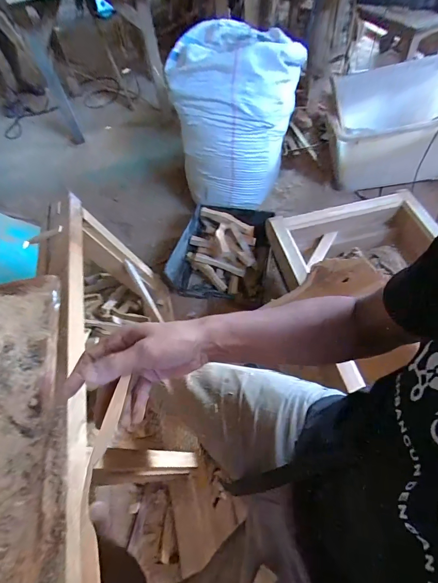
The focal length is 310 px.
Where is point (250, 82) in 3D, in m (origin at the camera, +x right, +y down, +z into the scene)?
(0.114, -0.752, 1.128)

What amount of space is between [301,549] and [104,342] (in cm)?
37.6

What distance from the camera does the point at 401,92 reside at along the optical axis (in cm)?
137.8

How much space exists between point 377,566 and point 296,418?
0.20m

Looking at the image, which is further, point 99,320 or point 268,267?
point 268,267

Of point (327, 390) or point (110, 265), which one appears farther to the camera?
point (110, 265)

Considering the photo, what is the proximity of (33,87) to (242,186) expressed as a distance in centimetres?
137.1

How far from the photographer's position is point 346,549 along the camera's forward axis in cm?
39.2

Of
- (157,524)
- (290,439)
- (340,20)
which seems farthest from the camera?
(340,20)

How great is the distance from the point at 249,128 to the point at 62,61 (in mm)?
1843

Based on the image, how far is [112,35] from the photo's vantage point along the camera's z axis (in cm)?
207.3

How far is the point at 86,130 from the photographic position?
6.072 feet

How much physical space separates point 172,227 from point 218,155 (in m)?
0.50

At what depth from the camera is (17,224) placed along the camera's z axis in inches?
48.58

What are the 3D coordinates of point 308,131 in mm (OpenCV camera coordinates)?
(511, -915, 1793)

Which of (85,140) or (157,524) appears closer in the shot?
(157,524)

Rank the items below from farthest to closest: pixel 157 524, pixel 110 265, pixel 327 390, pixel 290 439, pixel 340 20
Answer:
pixel 340 20 > pixel 110 265 > pixel 157 524 > pixel 327 390 > pixel 290 439

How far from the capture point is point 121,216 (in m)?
1.71

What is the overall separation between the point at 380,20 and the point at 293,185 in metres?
1.09

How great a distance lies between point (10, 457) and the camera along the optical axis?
357 mm

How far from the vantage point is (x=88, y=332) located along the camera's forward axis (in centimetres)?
115.5

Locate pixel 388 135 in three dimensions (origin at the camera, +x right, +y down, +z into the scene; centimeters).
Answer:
(66.9, -61.6, 124.2)

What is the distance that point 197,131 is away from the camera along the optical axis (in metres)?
1.24
